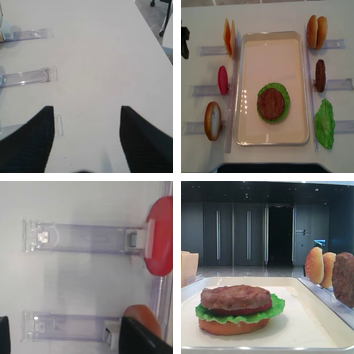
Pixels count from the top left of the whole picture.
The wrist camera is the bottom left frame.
### Give the sideways, vertical and forward/back distances from the fingertips to the tomato slice seen at x=165, y=235. Spell it out.
One hundred millimetres right / twenty-one millimetres up / one hundred nineteen millimetres forward.

